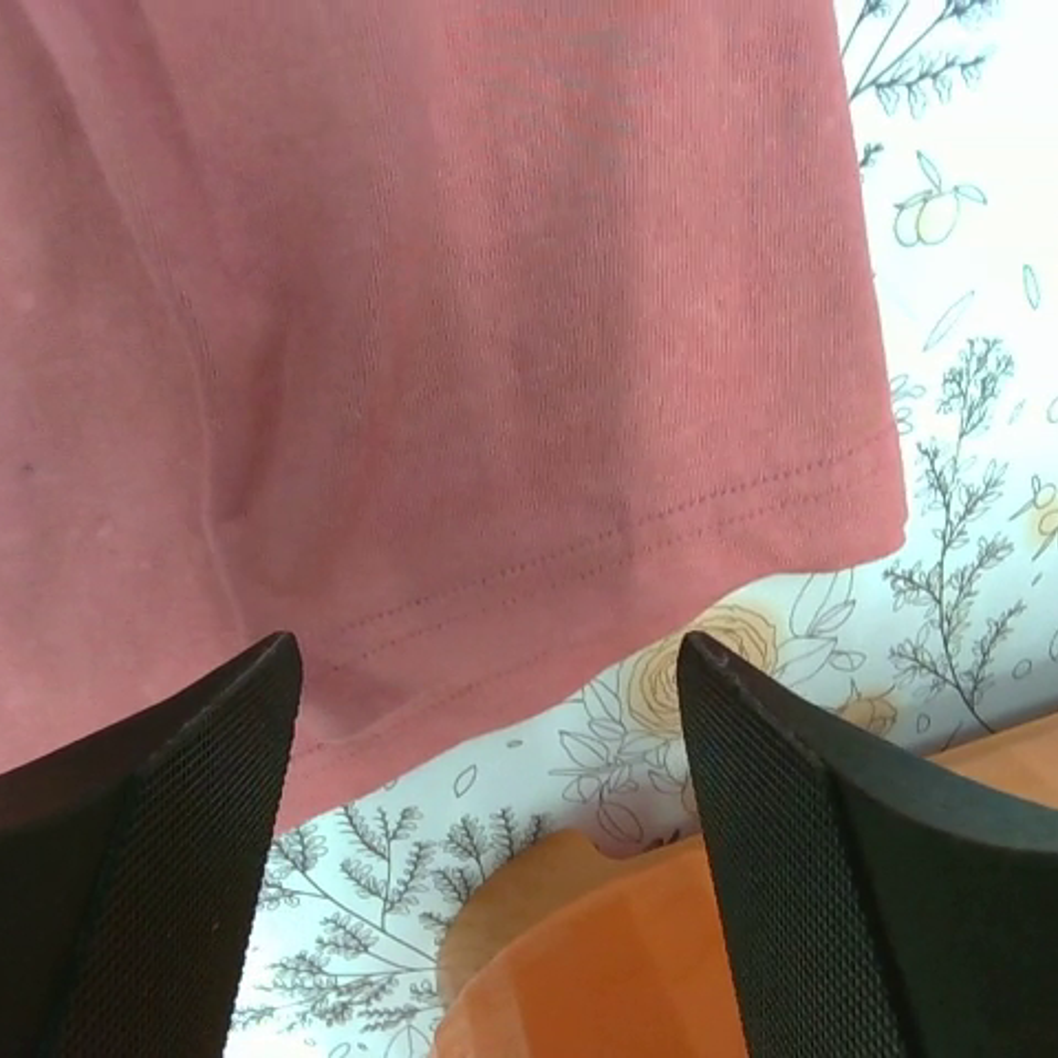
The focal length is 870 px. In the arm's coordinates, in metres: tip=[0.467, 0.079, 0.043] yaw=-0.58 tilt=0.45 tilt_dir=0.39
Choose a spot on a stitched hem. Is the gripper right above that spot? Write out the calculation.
Stitched hem: at (516, 552)
Going straight down, the gripper lands at: (451, 569)
Error right in the picture ≈ 0.013 m
Error up in the picture ≈ 0.002 m
Picture right, in the arm's axes = (cos(yaw), sin(yaw)) = (cos(-0.58), sin(-0.58)) = (0.836, -0.548)
Picture up, in the arm's axes = (-sin(yaw), cos(yaw)) = (0.548, 0.836)
Move = error right × picture right + error up × picture up = 0.013 × (0.836, -0.548) + 0.002 × (0.548, 0.836) = (0.012, -0.005) m
Target = tip + move = (0.467, 0.079) + (0.012, -0.005) = (0.479, 0.074) m
Distance to move = √(0.012² + (-0.005)²) = 0.013 m
Lined up (within 0.02 m)? 0.013 < 0.02, so yes
